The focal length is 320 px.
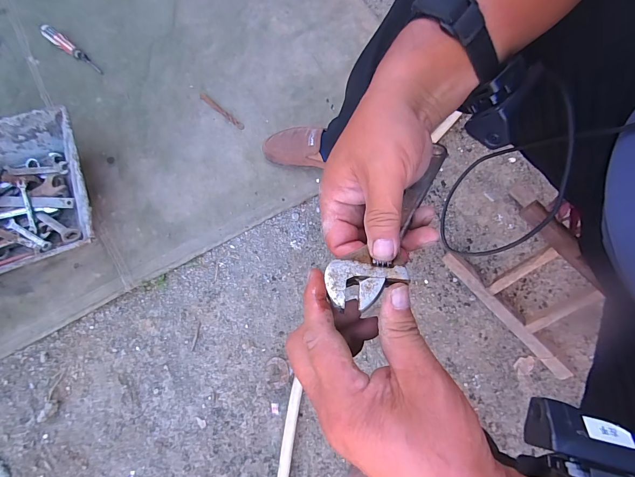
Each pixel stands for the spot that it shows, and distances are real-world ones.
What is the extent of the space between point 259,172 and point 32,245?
465 millimetres

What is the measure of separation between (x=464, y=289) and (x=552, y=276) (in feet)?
0.660

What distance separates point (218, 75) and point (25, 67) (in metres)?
0.449

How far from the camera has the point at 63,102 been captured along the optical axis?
2.467 feet

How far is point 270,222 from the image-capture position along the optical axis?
717 millimetres

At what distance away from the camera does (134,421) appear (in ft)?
2.020

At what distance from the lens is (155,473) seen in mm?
596

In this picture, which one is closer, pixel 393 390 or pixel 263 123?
pixel 393 390

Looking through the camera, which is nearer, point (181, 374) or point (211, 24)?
point (181, 374)

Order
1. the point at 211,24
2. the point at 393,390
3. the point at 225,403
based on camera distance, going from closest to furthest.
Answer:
1. the point at 393,390
2. the point at 225,403
3. the point at 211,24

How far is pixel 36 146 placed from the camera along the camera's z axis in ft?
2.201

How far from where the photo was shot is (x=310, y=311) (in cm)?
19.5

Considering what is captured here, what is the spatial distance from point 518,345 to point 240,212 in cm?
65.7

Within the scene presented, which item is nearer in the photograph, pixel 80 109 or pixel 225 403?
pixel 225 403

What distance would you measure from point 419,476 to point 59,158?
86.4cm

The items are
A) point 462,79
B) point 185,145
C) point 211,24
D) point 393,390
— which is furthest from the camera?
point 211,24

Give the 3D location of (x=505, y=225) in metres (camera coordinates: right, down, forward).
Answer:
(0.431, -0.029, 0.739)

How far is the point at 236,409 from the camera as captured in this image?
0.634 metres

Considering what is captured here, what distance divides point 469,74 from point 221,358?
0.633 m

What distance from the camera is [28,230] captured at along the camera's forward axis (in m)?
0.645

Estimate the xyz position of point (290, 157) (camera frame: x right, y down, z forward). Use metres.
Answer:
(-0.057, -0.173, 0.687)

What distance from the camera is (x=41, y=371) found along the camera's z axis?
626 mm

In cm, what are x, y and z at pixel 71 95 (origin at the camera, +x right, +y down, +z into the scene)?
(-57.6, -33.4, 75.7)
